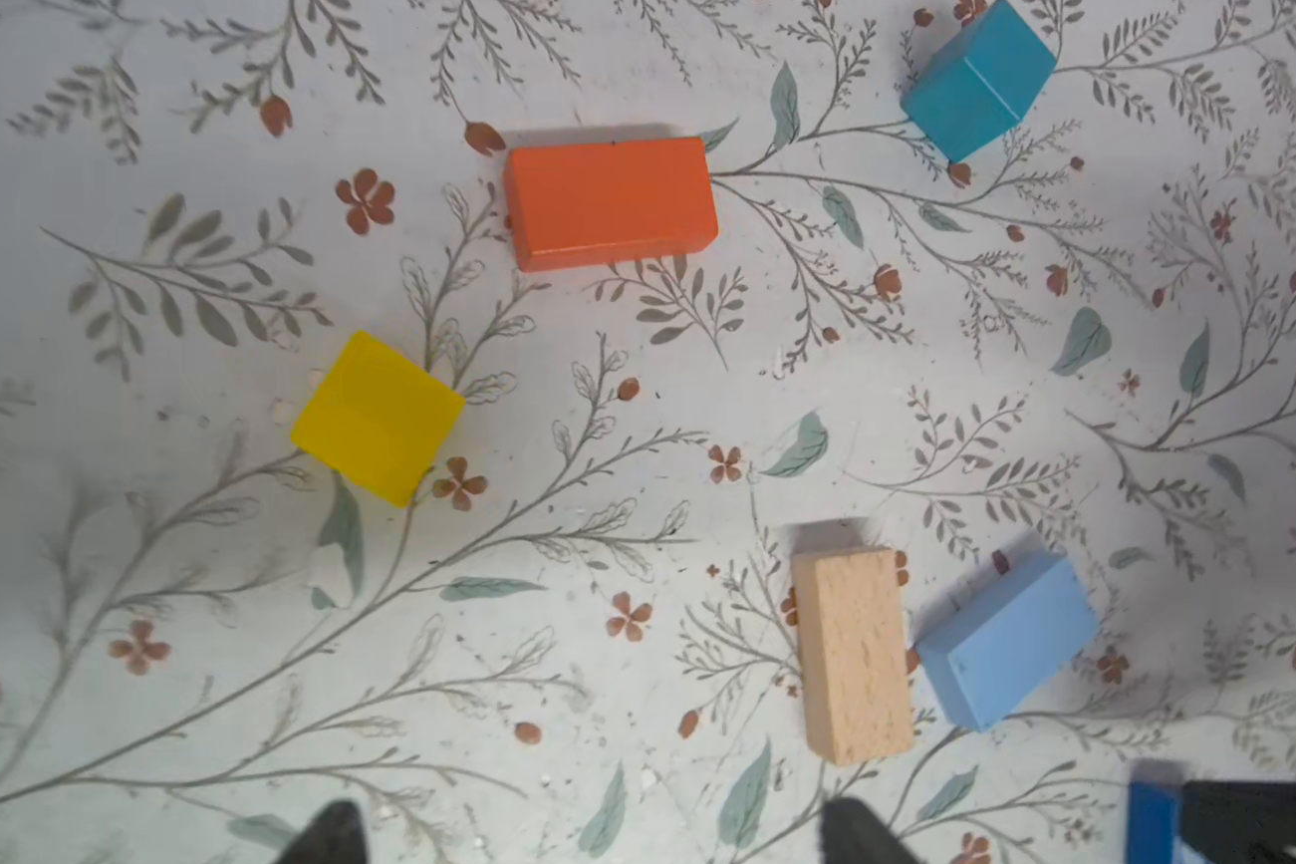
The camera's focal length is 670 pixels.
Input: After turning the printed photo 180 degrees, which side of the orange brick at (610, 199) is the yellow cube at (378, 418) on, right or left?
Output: right
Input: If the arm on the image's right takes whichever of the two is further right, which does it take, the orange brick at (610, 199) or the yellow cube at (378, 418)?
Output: the orange brick
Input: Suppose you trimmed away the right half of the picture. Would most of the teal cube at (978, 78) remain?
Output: no
